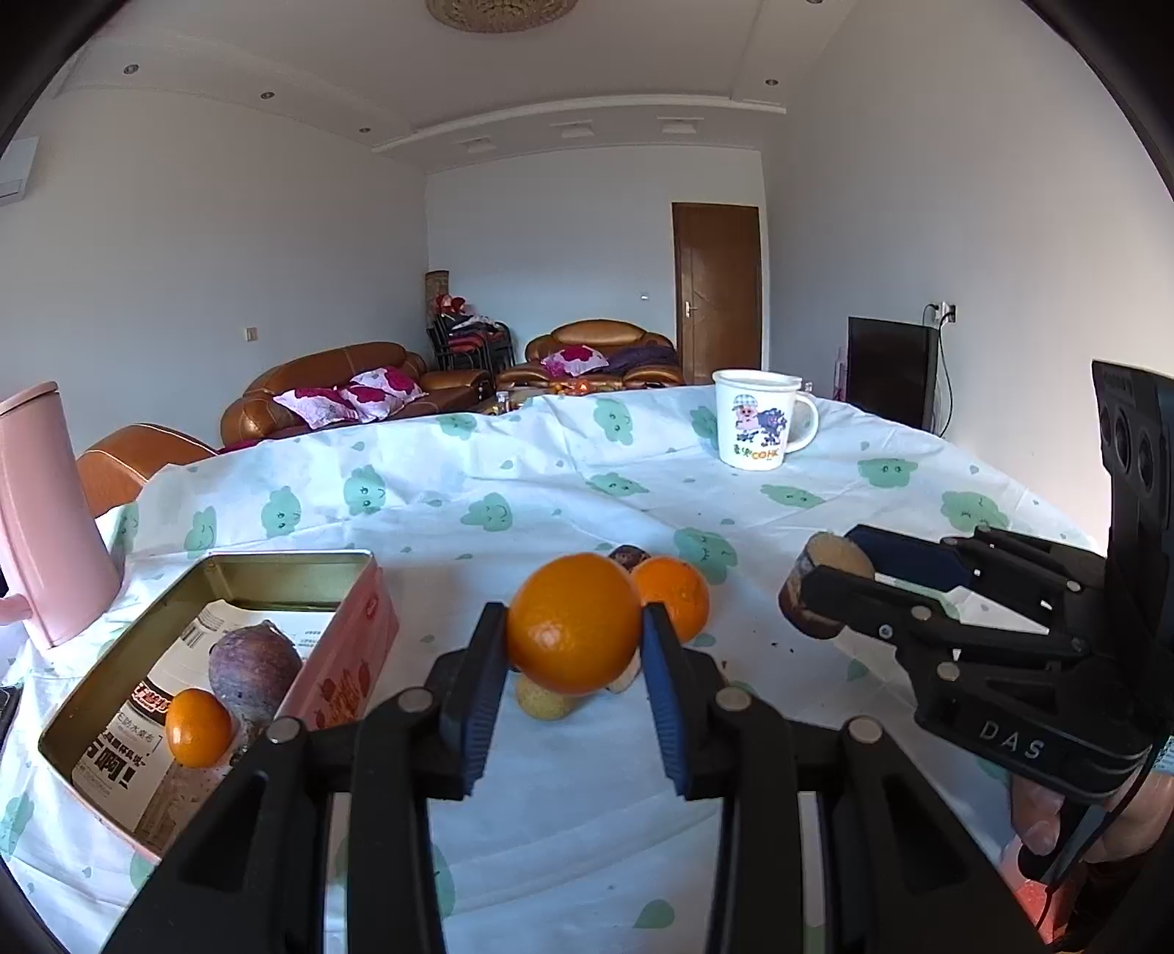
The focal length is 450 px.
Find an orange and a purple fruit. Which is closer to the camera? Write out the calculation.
Orange: pixel (572, 621), depth ≈ 10.4 cm
Purple fruit: pixel (254, 664), depth ≈ 14.9 cm
Depths: 10.4 < 14.9
Answer: orange
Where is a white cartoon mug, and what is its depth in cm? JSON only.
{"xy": [760, 405], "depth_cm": 42.1}
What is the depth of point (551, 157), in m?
3.62
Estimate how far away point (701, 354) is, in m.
4.19
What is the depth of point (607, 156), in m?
3.54
